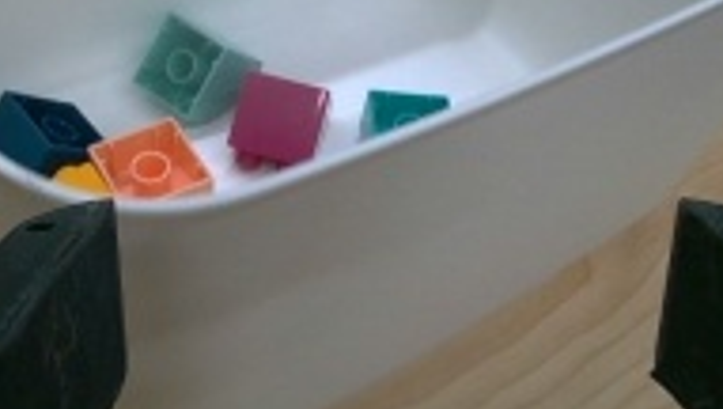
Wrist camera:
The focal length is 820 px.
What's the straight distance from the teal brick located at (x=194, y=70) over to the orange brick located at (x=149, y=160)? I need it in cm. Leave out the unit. 5.0
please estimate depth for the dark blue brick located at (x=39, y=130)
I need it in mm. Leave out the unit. 270
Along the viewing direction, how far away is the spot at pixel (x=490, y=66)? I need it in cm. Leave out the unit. 36.8
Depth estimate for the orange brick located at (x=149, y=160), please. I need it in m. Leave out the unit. 0.274
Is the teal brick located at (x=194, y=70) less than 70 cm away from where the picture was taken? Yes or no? yes
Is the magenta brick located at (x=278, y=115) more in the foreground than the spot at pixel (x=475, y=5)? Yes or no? yes
